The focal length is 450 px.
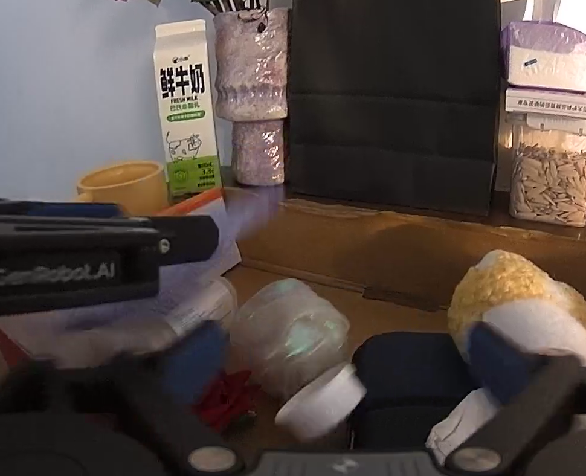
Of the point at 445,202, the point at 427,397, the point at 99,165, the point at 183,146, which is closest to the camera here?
the point at 427,397

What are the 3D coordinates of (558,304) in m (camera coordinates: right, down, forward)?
(0.120, 0.032, 0.178)

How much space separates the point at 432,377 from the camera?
0.204 metres

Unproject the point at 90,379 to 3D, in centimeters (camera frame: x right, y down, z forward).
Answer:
(-4.1, 2.8, 8.0)

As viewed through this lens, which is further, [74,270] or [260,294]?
[260,294]

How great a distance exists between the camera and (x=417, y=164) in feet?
1.612

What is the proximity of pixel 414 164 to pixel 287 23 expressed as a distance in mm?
241

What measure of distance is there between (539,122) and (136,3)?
72.8 centimetres

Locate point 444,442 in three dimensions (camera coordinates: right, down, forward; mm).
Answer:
(56, 80, 153)

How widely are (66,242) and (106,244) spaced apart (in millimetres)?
12

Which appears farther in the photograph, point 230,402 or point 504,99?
point 504,99

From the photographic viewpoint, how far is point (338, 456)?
5.8cm

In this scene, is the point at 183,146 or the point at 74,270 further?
the point at 183,146

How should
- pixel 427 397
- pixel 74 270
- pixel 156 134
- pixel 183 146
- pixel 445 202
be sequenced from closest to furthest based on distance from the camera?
pixel 74 270, pixel 427 397, pixel 445 202, pixel 183 146, pixel 156 134

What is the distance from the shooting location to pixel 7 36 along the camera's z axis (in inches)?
38.34

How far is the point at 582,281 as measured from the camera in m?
0.250

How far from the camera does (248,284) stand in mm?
362

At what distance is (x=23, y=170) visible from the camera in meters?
1.121

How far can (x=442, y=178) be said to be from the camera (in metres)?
0.483

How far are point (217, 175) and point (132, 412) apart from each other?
0.546 metres

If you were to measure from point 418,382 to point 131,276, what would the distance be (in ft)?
0.477

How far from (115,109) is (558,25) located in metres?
0.804

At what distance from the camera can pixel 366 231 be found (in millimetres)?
320
